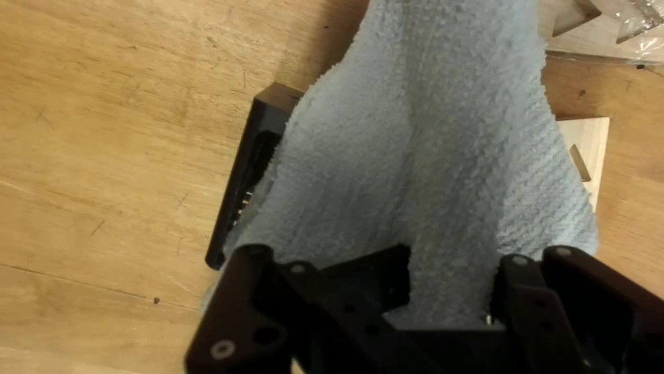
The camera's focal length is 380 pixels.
distance from camera to point x=237, y=269?
(a) 39.8cm
(b) 11.7cm
(c) 26.5cm
(d) 17.6cm
-> b
distance from camera to point x=637, y=130?
(a) 30.6cm
(b) 14.6cm
-> a
distance from camera to point x=373, y=95?
(a) 7.3cm
(b) 3.6cm
(c) 29.6cm
(d) 14.7cm
-> d
distance from camera to point x=247, y=83?
(a) 3.8cm
(b) 27.0cm
(c) 7.4cm
(d) 14.1cm
-> b
distance from camera to point x=267, y=31?
(a) 54.5cm
(b) 78.7cm
(c) 37.7cm
(d) 26.1cm
-> d
